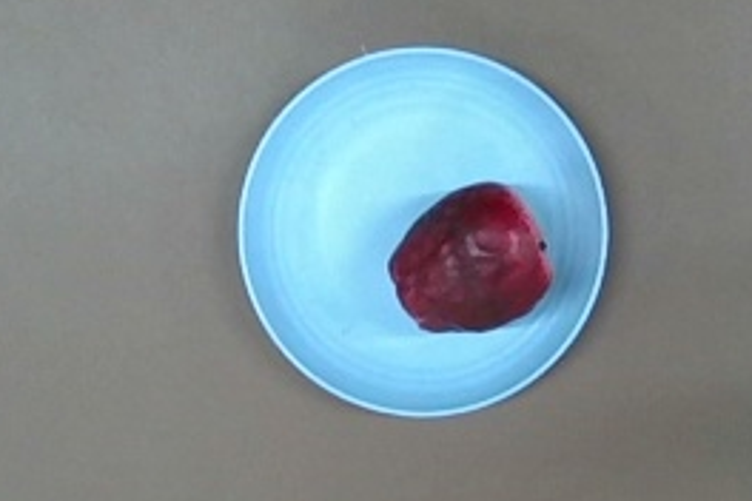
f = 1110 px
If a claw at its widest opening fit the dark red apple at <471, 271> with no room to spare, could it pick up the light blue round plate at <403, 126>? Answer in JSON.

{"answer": "no"}

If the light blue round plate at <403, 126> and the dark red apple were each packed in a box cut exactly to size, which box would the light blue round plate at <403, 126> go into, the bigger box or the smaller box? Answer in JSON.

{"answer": "the bigger box"}

